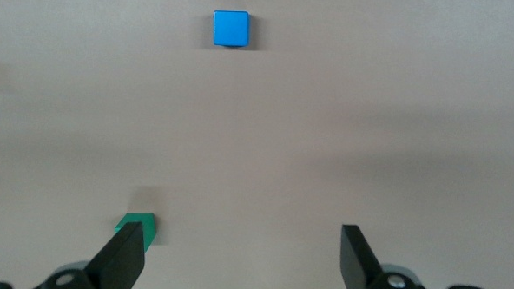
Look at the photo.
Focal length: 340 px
[INFO] end effector line-up move for the blue block near (232,24) (centimeters; count right and down as positive): (-3.7, -14.5)
[INFO] the blue block near (232,24) along-axis distance ahead of gripper (centimeters): 33.7
